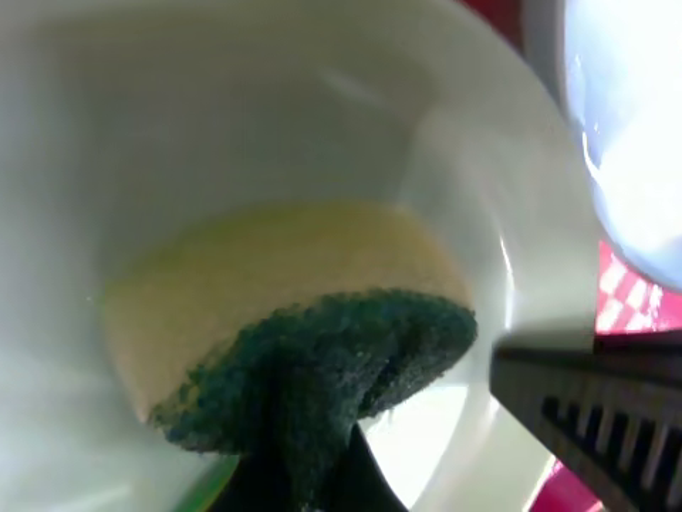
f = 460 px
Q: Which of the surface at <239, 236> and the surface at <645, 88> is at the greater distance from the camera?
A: surface at <645, 88>
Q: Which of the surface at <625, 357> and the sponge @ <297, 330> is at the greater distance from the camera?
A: surface at <625, 357>
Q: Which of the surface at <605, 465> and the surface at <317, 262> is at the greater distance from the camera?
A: surface at <605, 465>
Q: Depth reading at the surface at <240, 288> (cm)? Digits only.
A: 7.6
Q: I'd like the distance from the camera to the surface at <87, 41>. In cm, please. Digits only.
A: 5.9
